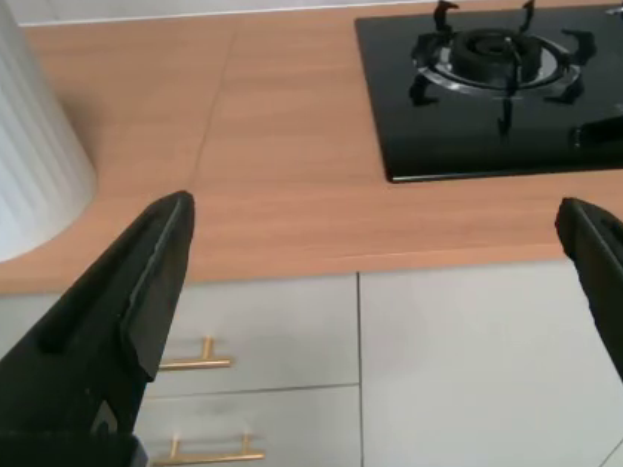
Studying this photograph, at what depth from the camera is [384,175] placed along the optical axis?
477 millimetres

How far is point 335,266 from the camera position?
1.357 ft

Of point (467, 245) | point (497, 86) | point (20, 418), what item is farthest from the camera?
point (497, 86)

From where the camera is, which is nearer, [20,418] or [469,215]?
[20,418]

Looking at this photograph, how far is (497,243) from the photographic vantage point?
41.2 cm

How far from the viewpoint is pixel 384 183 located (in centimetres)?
46.9

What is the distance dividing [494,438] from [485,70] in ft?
1.814

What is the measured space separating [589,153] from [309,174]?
293mm

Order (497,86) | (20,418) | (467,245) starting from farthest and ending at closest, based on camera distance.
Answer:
(497,86)
(467,245)
(20,418)

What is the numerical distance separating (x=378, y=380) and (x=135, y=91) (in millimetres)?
481

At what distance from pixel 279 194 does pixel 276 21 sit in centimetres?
45.2

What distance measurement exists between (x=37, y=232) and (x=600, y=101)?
24.01 inches

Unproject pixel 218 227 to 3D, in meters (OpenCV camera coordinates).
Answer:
(-0.081, -0.005, 0.440)

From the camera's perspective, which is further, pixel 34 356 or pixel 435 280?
pixel 435 280

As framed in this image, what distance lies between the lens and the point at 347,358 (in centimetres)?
56.1

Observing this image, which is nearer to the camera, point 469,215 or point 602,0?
point 469,215

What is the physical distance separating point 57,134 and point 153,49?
13.62 inches

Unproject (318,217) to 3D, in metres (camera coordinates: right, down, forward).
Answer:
(0.007, -0.015, 0.441)

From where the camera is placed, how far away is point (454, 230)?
422mm

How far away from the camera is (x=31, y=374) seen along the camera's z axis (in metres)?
0.076

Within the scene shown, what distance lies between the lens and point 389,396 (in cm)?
64.2

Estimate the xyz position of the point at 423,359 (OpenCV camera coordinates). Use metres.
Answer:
(0.134, 0.150, 0.572)

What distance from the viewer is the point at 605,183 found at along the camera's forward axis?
17.80 inches
